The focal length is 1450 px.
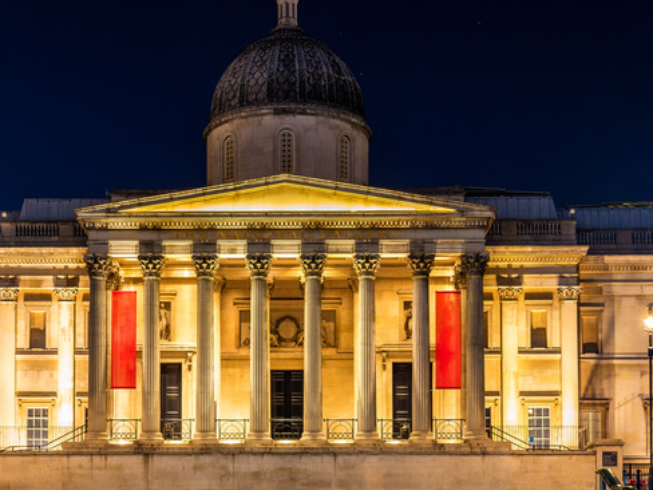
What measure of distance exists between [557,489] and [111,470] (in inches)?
582

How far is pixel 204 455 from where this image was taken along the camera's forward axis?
47.9 m

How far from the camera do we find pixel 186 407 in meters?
54.9

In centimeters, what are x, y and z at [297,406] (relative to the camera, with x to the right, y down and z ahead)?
(-110, 614, 5511)

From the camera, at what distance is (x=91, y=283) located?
50.4 metres

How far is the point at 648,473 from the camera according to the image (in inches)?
2162

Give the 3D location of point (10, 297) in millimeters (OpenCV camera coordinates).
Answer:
(-12420, 2074, 56479)

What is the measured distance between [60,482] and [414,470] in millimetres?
11717

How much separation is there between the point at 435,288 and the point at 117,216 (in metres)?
13.1

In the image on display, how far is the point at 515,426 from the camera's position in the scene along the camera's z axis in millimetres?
55013

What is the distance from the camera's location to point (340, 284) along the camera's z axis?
5582 cm

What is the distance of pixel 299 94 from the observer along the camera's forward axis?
55.7 meters

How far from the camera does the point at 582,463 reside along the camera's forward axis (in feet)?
158

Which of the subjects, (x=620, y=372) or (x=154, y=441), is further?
(x=620, y=372)

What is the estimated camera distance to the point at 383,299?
55768 mm

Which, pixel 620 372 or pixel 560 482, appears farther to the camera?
pixel 620 372

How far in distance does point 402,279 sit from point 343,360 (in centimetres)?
387

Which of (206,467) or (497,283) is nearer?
(206,467)

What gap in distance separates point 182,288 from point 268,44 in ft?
33.6

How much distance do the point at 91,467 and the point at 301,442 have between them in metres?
7.05

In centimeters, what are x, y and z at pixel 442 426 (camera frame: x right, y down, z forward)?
(423, 663, 5302)
